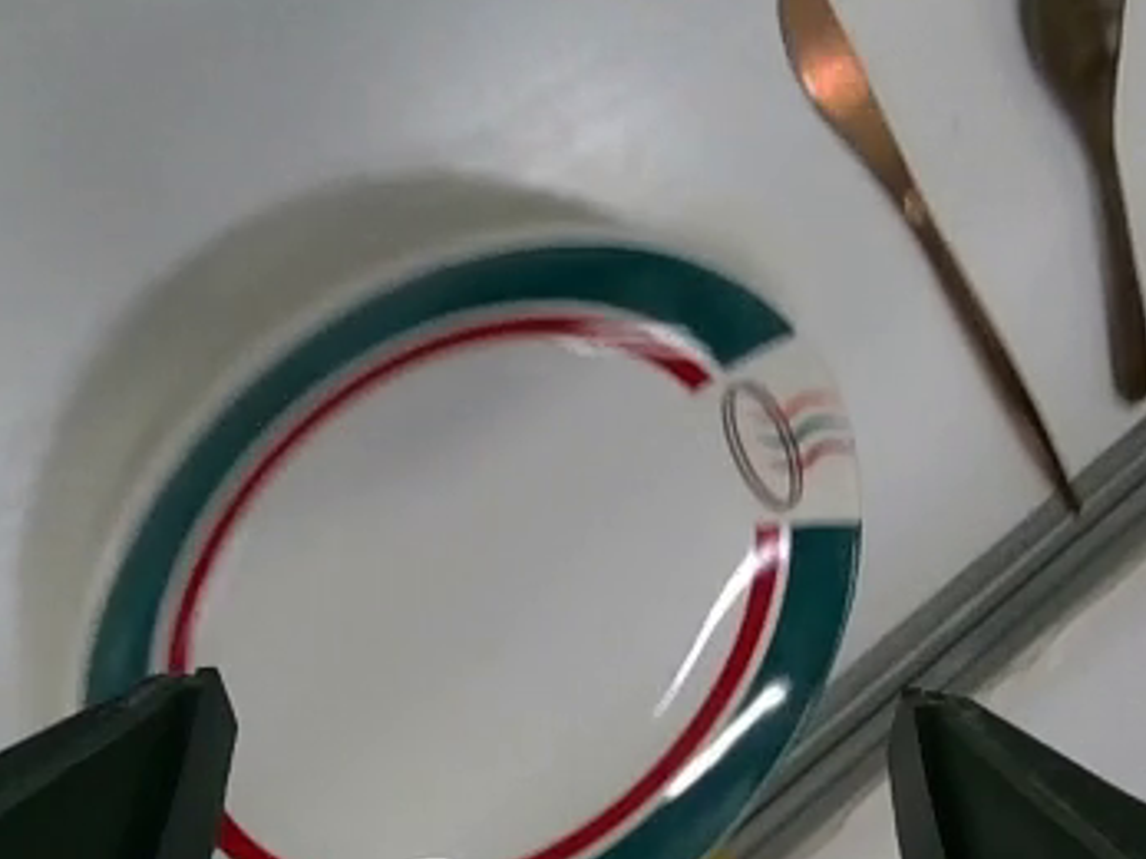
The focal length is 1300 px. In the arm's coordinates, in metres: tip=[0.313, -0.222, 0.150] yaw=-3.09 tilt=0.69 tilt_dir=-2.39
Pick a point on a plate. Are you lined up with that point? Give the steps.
Plate: pixel (490, 612)
Going straight down, the gripper lands at: (234, 418)
Offset right in the picture ≈ 0.061 m
Offset up in the picture ≈ -0.067 m
Picture right, in the arm's axes = (cos(yaw), sin(yaw)) = (cos(-3.09), sin(-3.09)) = (-0.999, -0.052)
Picture up, in the arm's axes = (-sin(yaw), cos(yaw)) = (0.052, -0.999)
Move = offset right · picture right + offset up · picture up = 0.061 · (-0.999, -0.052) + (-0.067) · (0.052, -0.999) = (-0.064, 0.064) m
Goal = tip + move = (0.313, -0.222) + (-0.064, 0.064) = (0.249, -0.158) m
Distance to move = √((-0.064)² + 0.064²) = 0.091 m
Lined up (within 0.02 m)? 0.091 ≥ 0.02, so no
